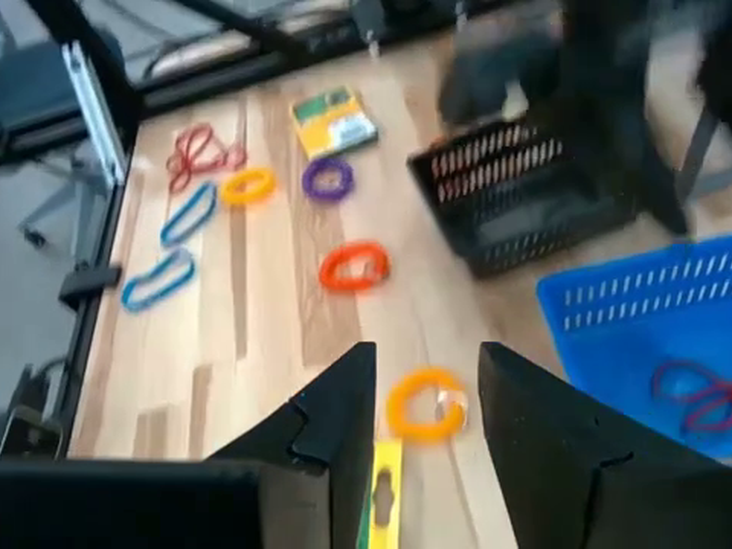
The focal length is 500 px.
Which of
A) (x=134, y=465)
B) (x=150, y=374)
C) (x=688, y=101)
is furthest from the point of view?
(x=688, y=101)

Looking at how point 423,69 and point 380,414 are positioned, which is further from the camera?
point 423,69

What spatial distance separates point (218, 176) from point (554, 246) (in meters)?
0.346

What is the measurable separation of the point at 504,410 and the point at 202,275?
39.4cm

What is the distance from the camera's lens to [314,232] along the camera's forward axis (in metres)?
0.439

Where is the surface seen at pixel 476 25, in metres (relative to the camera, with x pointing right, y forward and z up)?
(0.130, 0.574, 0.292)

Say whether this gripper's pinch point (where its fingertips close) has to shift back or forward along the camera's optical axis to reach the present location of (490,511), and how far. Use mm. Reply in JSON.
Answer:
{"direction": "forward", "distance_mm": 166}

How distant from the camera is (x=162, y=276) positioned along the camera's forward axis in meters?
0.453

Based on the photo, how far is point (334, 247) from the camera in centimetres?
42.2

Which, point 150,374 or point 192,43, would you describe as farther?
point 192,43

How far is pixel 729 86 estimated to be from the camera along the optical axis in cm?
19.7

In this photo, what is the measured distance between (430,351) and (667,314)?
155 millimetres

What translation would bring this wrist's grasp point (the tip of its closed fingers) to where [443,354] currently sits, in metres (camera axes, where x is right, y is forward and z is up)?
(0.039, 0.230, -0.036)

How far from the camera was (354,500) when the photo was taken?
0.251ft

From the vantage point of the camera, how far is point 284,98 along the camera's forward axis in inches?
22.82

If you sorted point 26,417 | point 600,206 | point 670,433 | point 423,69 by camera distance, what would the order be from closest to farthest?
point 670,433 → point 600,206 → point 26,417 → point 423,69

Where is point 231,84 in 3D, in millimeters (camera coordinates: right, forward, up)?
(-166, 613, 234)

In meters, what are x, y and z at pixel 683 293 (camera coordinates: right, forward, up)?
(0.198, 0.300, -0.012)

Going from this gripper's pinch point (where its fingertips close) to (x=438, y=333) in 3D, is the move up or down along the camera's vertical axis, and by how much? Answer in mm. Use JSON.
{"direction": "down", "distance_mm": 23}

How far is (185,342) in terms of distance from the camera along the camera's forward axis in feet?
1.317

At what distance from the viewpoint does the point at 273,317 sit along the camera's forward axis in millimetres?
394

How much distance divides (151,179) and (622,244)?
472mm

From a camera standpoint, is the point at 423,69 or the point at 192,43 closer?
the point at 423,69

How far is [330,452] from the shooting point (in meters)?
0.060

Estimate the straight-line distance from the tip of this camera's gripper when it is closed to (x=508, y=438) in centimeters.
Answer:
2.8

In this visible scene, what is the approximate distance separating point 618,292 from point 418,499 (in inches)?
6.81

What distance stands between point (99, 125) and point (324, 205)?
295 millimetres
